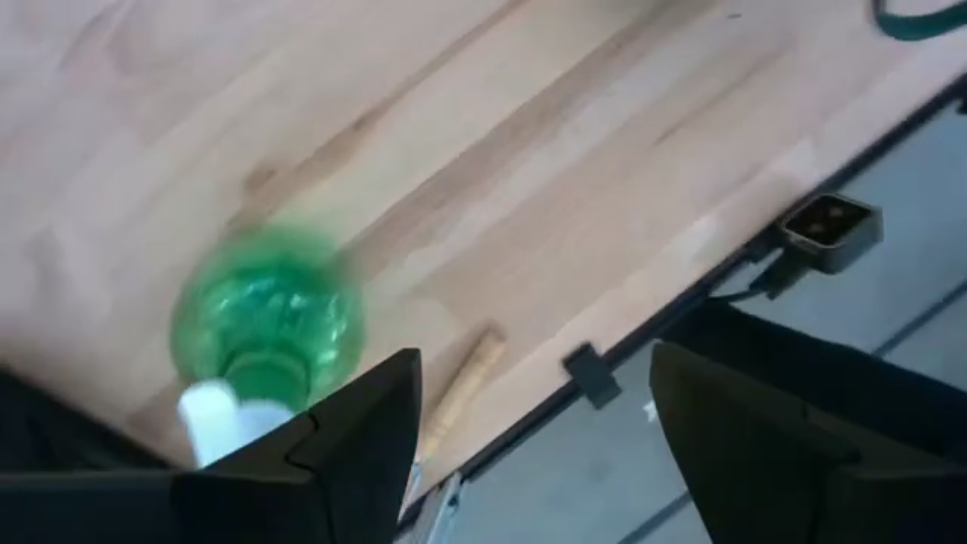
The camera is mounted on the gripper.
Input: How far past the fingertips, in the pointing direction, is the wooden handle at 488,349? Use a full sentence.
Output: Looking down the gripper's axis, the fingertips are behind the wooden handle at 488,349 by 20.3 cm.
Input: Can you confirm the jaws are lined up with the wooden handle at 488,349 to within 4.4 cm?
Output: No.
